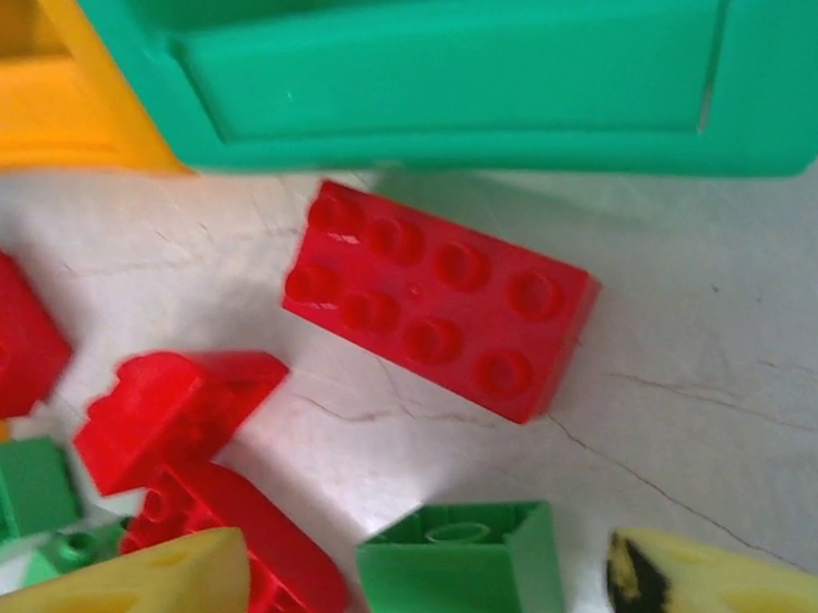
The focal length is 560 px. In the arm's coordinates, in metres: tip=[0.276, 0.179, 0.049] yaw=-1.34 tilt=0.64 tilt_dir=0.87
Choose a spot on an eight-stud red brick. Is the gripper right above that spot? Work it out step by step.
Eight-stud red brick: at (439, 301)
Spot straight below the gripper: (446, 542)
Gap right in the picture: about -0.005 m
Gap up in the picture: about 0.045 m
Picture right, in the arm's axes = (cos(yaw), sin(yaw)) = (cos(-1.34), sin(-1.34)) = (0.229, -0.973)
Picture up, in the arm's axes = (-sin(yaw), cos(yaw)) = (0.973, 0.229)
Move = gap right * picture right + gap up * picture up = -0.005 * (0.229, -0.973) + 0.045 * (0.973, 0.229) = (0.043, 0.015) m
New position = tip + move = (0.276, 0.179) + (0.043, 0.015) = (0.319, 0.194) m
Length of the move = sqrt(0.043^2 + 0.015^2) = 0.046 m
Lined up (within 0.02 m)? 0.046 >= 0.02, so no
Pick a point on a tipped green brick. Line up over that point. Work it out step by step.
Tipped green brick: at (460, 580)
Spot straight below the gripper: (446, 542)
Gap right in the picture: about 0.003 m
Gap up in the picture: about -0.007 m
Picture right, in the arm's axes = (cos(yaw), sin(yaw)) = (cos(-1.34), sin(-1.34)) = (0.229, -0.973)
Picture up, in the arm's axes = (-sin(yaw), cos(yaw)) = (0.973, 0.229)
Move = gap right * picture right + gap up * picture up = 0.003 * (0.229, -0.973) + (-0.007) * (0.973, 0.229) = (-0.006, -0.005) m
New position = tip + move = (0.276, 0.179) + (-0.006, -0.005) = (0.270, 0.174) m
Length of the move = sqrt((-0.006)^2 + (-0.005)^2) = 0.008 m
Already lined up (within 0.02 m)? 0.008 < 0.02, so yes
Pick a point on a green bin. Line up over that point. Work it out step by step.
Green bin: at (453, 86)
Spot straight below the gripper: (446, 542)
Gap right in the picture: about 0.008 m
Gap up in the picture: about 0.076 m
Picture right, in the arm's axes = (cos(yaw), sin(yaw)) = (cos(-1.34), sin(-1.34)) = (0.229, -0.973)
Picture up, in the arm's axes = (-sin(yaw), cos(yaw)) = (0.973, 0.229)
Move = gap right * picture right + gap up * picture up = 0.008 * (0.229, -0.973) + 0.076 * (0.973, 0.229) = (0.076, 0.010) m
New position = tip + move = (0.276, 0.179) + (0.076, 0.010) = (0.352, 0.189) m
Length of the move = sqrt(0.076^2 + 0.010^2) = 0.077 m
Already lined up (within 0.02 m)? 0.077 >= 0.02, so no
